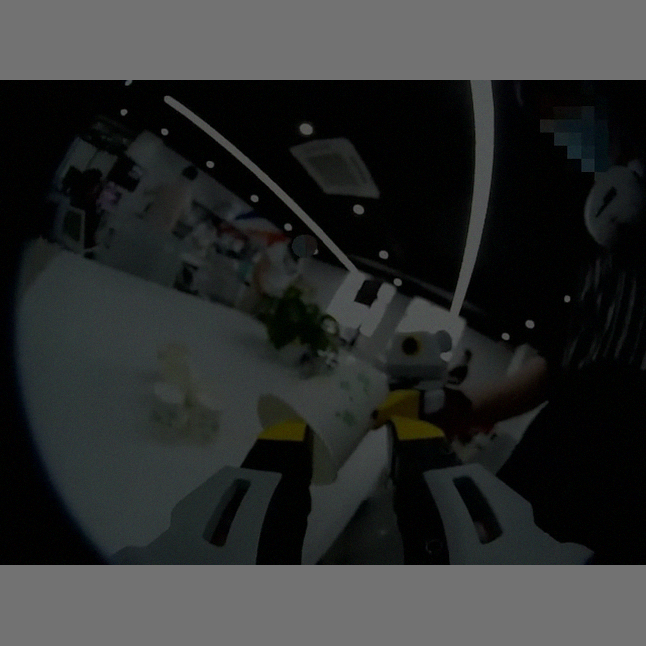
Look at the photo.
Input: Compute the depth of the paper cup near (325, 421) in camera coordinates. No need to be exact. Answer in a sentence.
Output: The photo places the paper cup near (325, 421) at a depth of 0.1 metres.
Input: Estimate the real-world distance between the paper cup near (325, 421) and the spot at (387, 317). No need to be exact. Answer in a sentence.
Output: The real-world distance between the paper cup near (325, 421) and the spot at (387, 317) is approximately 5.4 metres.
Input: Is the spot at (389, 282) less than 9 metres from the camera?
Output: Yes
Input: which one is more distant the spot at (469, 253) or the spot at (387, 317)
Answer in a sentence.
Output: Between the spot at (469, 253) and the spot at (387, 317), the greater distance from the camera belongs to the spot at (387, 317).
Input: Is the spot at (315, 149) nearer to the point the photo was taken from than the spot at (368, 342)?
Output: Yes
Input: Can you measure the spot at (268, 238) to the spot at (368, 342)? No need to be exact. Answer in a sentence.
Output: In the real scene, the spot at (268, 238) and the spot at (368, 342) are separated by 3.7 metres, point to point.
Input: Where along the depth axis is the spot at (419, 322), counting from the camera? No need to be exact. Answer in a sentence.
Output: Looking through the camera, the spot at (419, 322) is about 5.1 metres away.
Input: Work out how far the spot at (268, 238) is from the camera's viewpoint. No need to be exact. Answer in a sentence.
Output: The range from the camera to the spot at (268, 238) is 5.0 metres.
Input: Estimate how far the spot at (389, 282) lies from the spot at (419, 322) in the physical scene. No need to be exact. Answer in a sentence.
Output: The spot at (419, 322) and the spot at (389, 282) sit about 1.3 metres from each other.
